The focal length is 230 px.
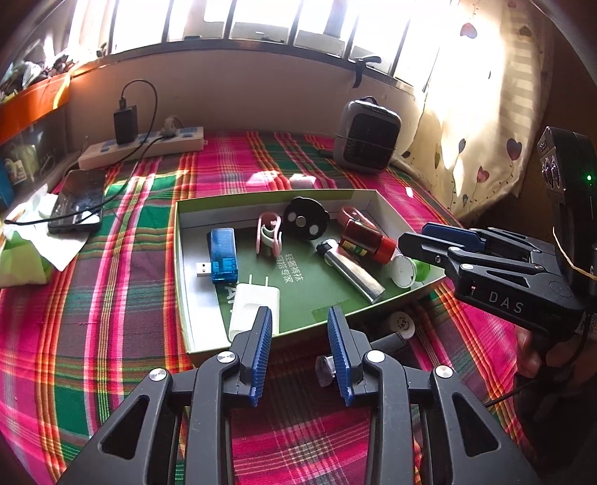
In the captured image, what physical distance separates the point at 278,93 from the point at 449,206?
1.678 ft

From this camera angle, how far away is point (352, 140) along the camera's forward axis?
0.357 metres

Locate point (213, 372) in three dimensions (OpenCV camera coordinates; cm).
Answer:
(-2.9, 4.1, 6.8)

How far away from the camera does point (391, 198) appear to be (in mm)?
365

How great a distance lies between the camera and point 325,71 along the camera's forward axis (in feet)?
1.317

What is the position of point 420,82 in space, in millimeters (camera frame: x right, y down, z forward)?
(356, -497, 457)

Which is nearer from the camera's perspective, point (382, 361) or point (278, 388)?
point (382, 361)

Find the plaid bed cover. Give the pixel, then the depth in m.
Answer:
(111,298), 0.144 m

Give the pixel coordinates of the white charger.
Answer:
(253, 309)

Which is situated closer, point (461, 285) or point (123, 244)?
point (461, 285)

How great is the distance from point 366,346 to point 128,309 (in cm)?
17.4

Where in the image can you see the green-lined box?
(179,276)

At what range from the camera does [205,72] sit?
1.109 feet

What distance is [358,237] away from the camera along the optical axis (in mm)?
221

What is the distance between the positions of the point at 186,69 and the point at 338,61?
1.104ft

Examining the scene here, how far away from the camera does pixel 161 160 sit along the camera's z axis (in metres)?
0.307

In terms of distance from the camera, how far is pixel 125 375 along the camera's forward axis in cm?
10.9

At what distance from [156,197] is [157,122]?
11.40 inches

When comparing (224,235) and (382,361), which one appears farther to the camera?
(224,235)

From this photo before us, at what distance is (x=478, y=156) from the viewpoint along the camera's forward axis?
0.450m
